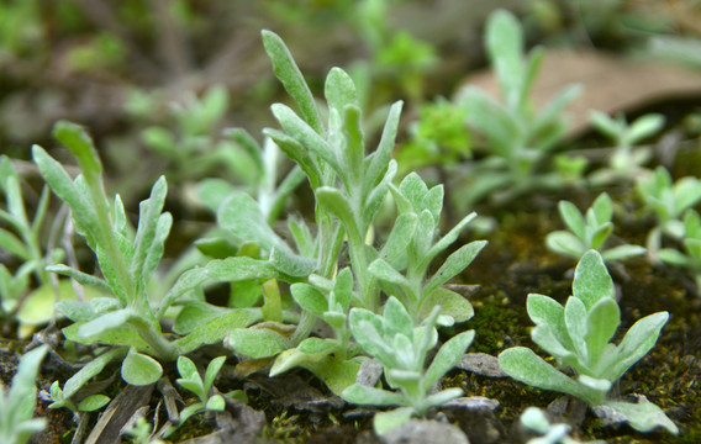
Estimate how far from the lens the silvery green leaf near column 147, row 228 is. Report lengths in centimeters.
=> 26.2 cm
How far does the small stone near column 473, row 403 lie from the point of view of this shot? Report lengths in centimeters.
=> 24.8 cm
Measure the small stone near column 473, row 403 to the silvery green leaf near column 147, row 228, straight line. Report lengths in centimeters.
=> 9.6 cm
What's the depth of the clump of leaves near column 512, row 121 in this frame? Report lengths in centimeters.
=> 36.3 cm
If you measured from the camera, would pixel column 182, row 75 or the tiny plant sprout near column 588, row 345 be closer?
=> The tiny plant sprout near column 588, row 345
